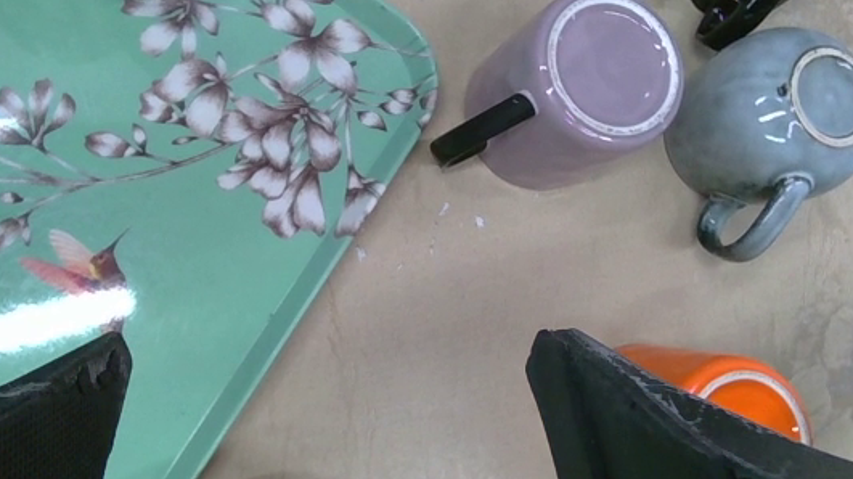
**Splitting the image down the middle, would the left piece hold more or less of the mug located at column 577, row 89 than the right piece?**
less

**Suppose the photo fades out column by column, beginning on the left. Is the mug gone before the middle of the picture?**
no

